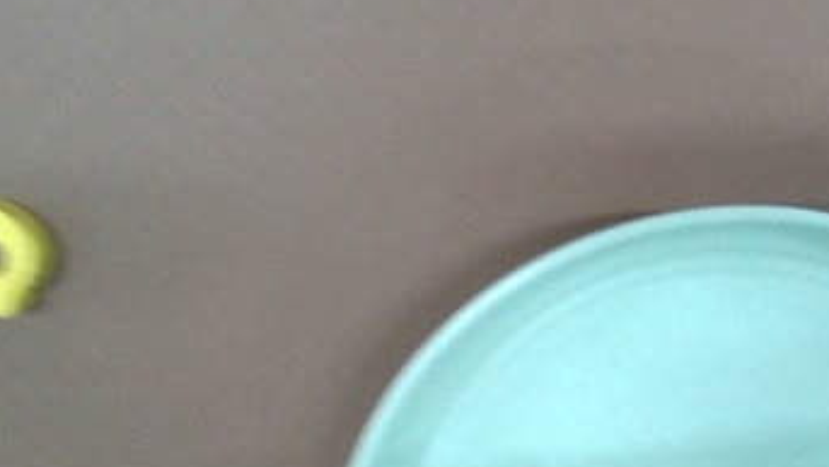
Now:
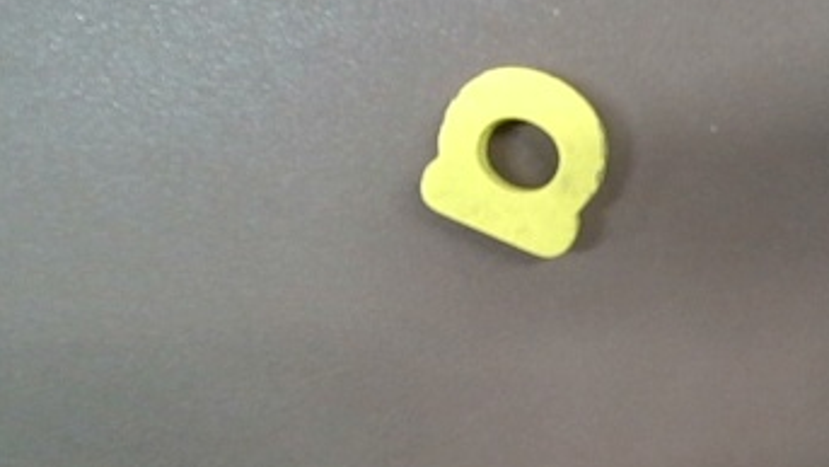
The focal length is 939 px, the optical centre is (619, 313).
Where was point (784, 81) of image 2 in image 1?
[162, 238]
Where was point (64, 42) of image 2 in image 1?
out of view
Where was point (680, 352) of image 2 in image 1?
[87, 386]
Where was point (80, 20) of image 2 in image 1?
out of view
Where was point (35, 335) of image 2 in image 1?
out of view
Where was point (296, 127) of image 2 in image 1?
out of view
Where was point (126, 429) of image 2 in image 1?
out of view
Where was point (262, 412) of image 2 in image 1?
out of view
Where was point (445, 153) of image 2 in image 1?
out of view
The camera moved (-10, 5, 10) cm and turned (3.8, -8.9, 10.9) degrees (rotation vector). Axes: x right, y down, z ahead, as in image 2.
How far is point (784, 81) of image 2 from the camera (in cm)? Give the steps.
In image 1: (162, 238)
Lens distortion: small
Without the rotation = (162, 238) rotated by (-3.8, 8.9, -10.9) degrees = (331, 372)
Disparity in x = 331 - 784 = -453 px
Pixels from centre = 331 - 619 = -288 px
Depth = (focal length * move right - pixels from centre * move ahead) / disparity = (939 * (-10) - (-288) * 10) / (-453) = (-9390 - (-2880)) / (-453) = -6510 / (-453) = 14.4 cm
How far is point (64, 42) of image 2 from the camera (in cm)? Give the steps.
In image 1: out of view, so can't triangulate
Depth by eye ≈ 14.2 cm
